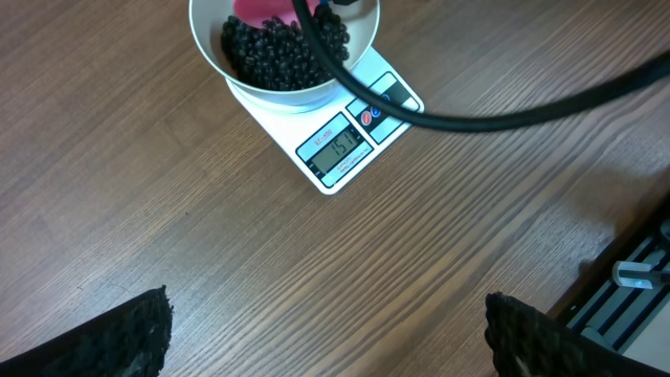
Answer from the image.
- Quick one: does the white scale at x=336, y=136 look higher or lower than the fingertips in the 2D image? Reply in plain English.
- The white scale at x=336, y=136 is higher in the 2D image.
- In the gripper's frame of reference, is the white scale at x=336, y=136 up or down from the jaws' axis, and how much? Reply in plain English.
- Move the gripper 3.8 cm down.
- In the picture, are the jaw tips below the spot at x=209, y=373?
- No.
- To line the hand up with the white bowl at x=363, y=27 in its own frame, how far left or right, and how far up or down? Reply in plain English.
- It's 2.6 cm to the right and 6.8 cm up.
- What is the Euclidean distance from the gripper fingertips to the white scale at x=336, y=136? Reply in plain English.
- Roughly 28.3 cm.
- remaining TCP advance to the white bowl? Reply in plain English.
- It's 29.4 cm.
